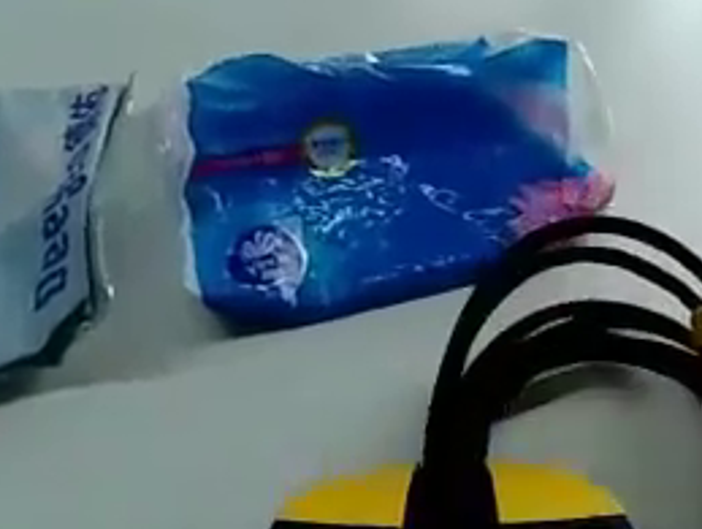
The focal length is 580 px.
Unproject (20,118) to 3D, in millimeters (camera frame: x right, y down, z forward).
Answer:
(-119, -48, 175)

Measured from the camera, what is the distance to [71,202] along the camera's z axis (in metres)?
0.144

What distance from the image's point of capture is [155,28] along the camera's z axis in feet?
0.768

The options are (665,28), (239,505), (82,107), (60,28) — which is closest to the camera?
(239,505)

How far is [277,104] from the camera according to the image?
0.158 m

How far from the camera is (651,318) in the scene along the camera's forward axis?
0.150 metres

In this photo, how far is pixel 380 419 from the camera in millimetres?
140

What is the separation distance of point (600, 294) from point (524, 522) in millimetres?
104

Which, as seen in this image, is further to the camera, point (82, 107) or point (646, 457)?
point (82, 107)

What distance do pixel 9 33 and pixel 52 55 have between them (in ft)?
0.134

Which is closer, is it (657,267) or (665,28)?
(657,267)

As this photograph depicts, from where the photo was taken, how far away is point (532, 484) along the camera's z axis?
94mm

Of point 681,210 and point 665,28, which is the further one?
point 665,28

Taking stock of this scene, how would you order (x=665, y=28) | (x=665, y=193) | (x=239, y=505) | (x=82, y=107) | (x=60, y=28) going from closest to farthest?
(x=239, y=505) < (x=82, y=107) < (x=665, y=193) < (x=60, y=28) < (x=665, y=28)

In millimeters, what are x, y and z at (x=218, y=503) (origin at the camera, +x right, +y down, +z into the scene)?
(-32, 56, 124)

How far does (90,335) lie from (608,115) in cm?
21.9

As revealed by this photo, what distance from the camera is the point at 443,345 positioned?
0.154 meters

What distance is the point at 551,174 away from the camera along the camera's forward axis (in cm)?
17.8

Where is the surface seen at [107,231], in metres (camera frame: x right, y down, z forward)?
(-0.076, -0.009, 0.166)

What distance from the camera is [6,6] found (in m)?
0.243

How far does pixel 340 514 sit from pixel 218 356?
0.066 metres

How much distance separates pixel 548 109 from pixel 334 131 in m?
0.073

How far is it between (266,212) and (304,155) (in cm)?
2.3
